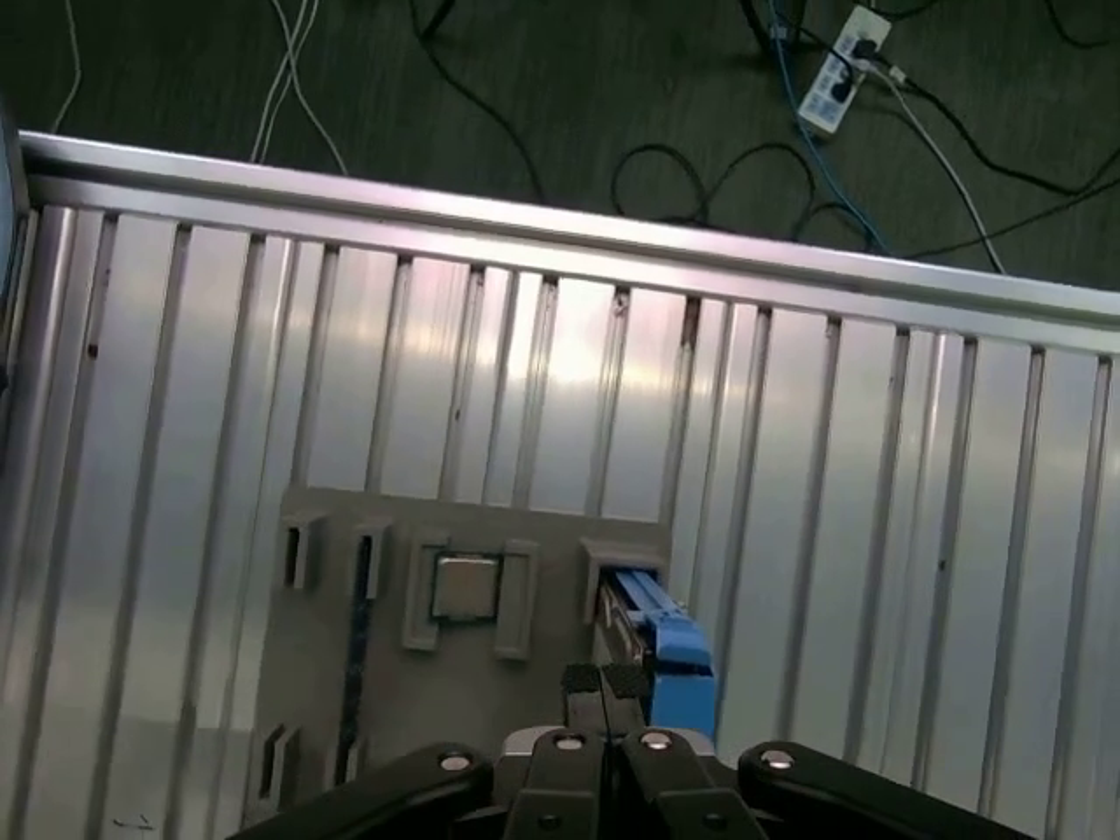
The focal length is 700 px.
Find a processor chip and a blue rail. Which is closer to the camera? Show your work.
Processor chip: pixel (464, 587), depth ≈ 35.6 cm
Blue rail: pixel (664, 636), depth ≈ 21.9 cm
Comparison: 21.9 < 35.6
Closer to the camera: blue rail
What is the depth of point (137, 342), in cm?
37.1
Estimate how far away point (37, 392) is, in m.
0.367
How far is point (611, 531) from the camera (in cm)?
36.9
